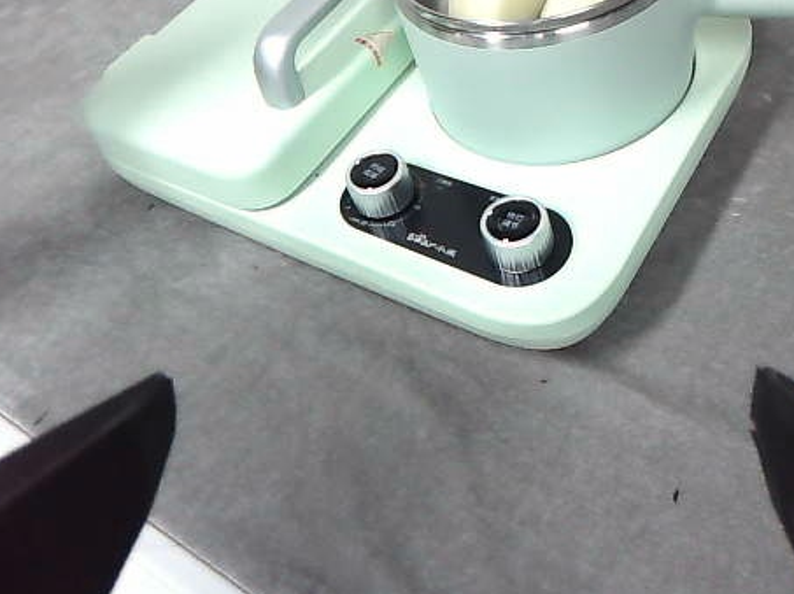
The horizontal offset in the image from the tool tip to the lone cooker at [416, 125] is 2.7 cm left.
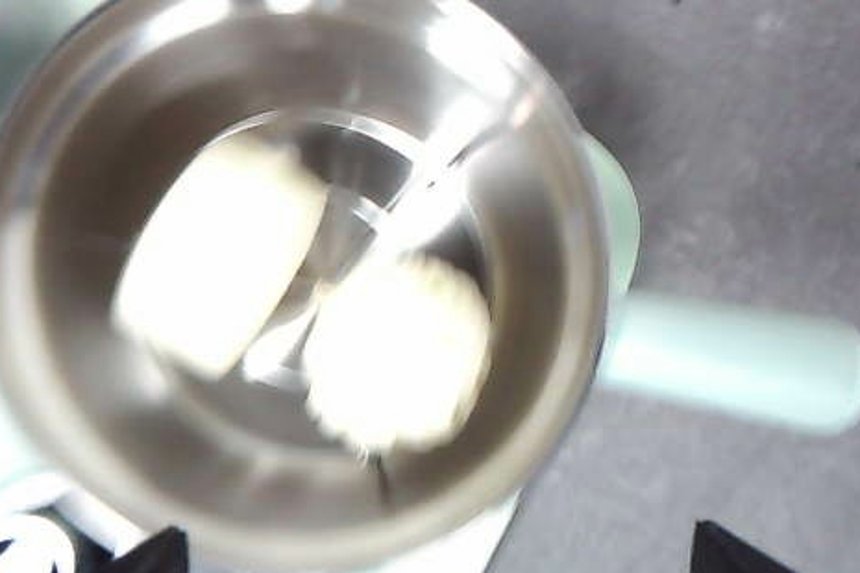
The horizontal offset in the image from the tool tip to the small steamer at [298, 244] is 3.8 cm left.
